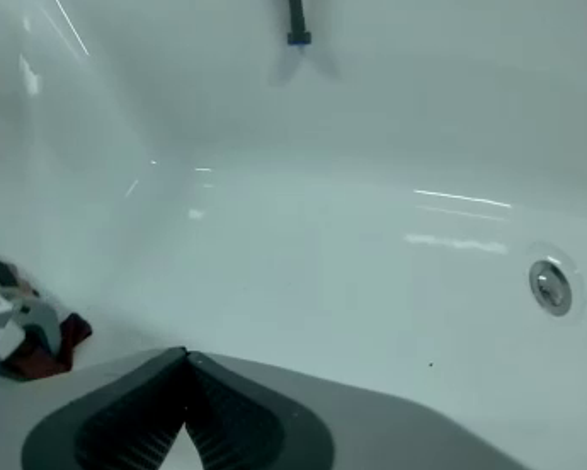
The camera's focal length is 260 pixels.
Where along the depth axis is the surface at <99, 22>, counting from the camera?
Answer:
around 210 mm
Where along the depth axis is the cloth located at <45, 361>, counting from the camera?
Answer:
around 144 mm
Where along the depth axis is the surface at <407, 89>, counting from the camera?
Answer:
around 271 mm
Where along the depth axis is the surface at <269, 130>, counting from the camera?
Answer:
around 310 mm
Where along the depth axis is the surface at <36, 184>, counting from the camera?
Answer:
around 189 mm
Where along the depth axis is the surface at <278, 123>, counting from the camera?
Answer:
around 305 mm
